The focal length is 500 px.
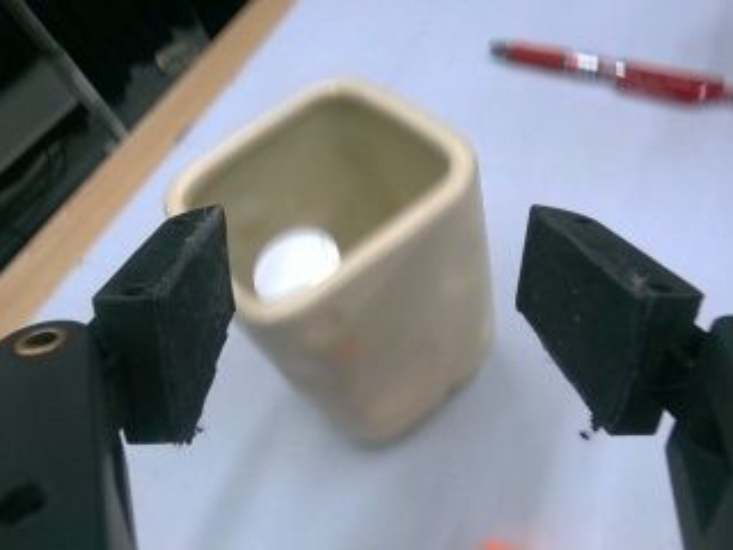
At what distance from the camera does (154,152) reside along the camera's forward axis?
1.353 feet

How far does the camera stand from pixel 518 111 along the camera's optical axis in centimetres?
30.3

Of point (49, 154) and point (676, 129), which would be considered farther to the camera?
point (49, 154)

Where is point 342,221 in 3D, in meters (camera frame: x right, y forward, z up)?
(-0.011, 0.216, 0.023)

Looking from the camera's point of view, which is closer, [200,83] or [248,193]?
[248,193]

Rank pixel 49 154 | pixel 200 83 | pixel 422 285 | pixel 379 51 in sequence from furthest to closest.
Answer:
pixel 49 154, pixel 200 83, pixel 379 51, pixel 422 285

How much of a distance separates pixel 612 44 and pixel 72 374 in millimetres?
356

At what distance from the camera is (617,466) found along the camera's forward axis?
0.18m

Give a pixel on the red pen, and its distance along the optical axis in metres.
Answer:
(615, 72), 0.290 metres

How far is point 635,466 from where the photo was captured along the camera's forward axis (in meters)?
0.18

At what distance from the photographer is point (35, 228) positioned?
161.3cm

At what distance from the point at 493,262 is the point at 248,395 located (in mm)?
134

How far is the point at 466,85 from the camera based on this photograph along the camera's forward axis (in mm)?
332

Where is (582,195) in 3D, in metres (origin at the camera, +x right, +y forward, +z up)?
(0.109, 0.254, 0.040)

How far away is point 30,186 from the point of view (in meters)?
1.76

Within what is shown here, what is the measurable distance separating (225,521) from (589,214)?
0.22 meters

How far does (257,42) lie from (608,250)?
1.548 feet

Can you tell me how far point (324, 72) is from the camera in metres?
0.39
